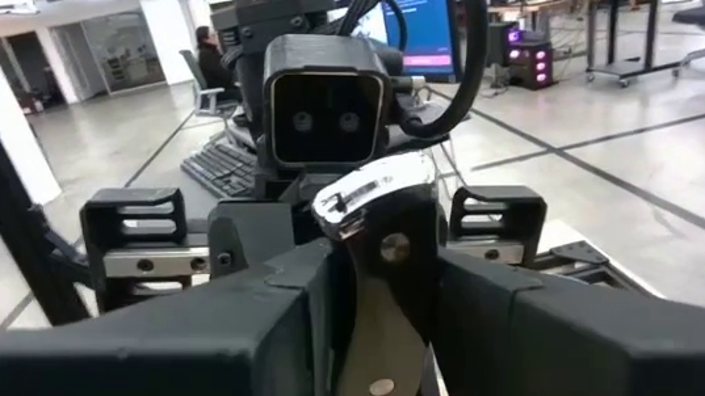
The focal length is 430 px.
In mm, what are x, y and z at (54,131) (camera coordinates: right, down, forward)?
(-3601, -800, 4950)

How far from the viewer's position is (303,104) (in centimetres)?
16.6

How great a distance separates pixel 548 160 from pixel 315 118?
126.76 inches

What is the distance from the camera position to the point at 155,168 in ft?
12.425

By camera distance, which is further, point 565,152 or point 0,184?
point 565,152

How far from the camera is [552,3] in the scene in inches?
170.53

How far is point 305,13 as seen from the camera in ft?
0.702

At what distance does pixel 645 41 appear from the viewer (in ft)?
13.850

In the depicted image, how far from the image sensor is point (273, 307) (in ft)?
0.162

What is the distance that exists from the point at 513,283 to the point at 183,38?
587.2 cm

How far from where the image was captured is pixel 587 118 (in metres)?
3.634

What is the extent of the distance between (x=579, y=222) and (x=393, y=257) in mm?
2524

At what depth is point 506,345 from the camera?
0.063 m

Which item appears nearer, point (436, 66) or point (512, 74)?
point (436, 66)

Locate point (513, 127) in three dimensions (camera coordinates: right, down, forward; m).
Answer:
(1.416, -0.620, 3.767)

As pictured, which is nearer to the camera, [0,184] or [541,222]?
[541,222]

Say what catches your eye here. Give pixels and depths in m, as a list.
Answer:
- handle [380, 293]: 0.092 m

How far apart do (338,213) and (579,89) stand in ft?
16.539
